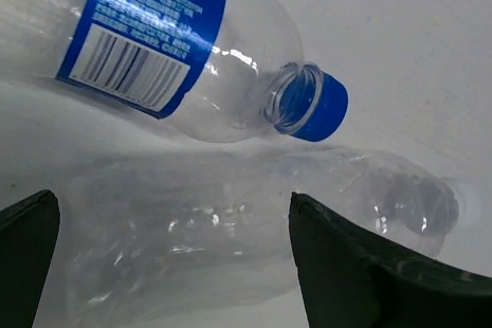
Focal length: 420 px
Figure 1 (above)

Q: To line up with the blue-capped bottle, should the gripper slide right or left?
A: left
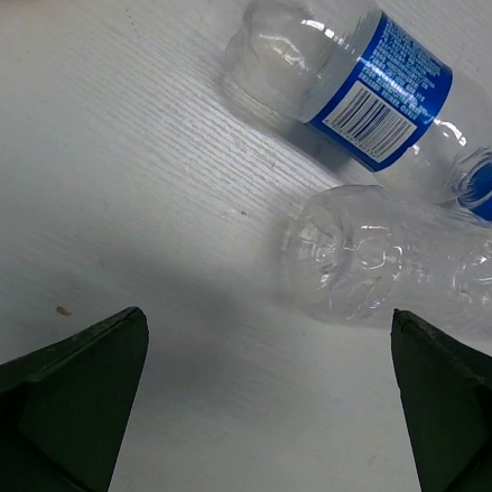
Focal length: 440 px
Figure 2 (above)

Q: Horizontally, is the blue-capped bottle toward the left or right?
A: right
